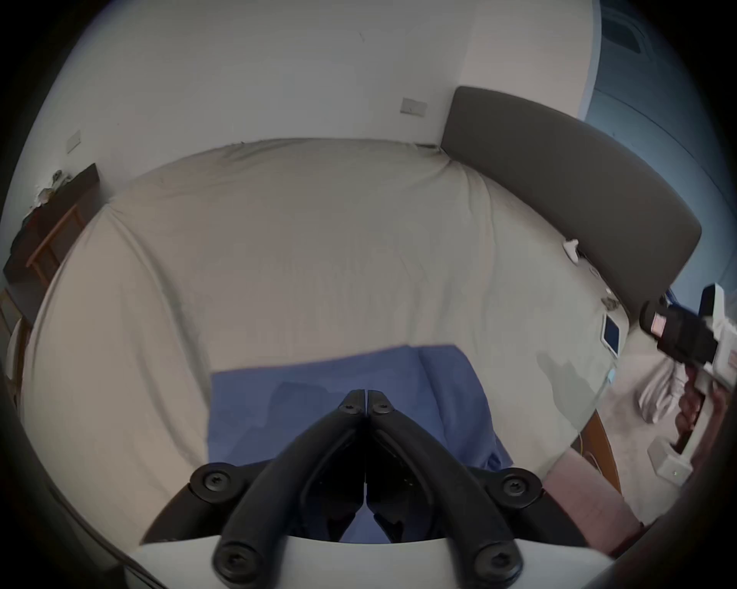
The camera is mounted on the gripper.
The spot at pixel (447,158): less than 25 inches from camera?
no
Quick one: depth of the spot at pixel (185,352), in inches? Leave out the unit.
8.3
How far back from the lens is the spot at pixel (342,231), in inches? Leave out the unit.
16.2
What's the depth of the spot at pixel (412,259) in this frame, in inches? Leave out the unit.
14.9
How far is the spot at pixel (218,262) from the spot at pixel (185,352), in inches? Leave out the unit.
6.9
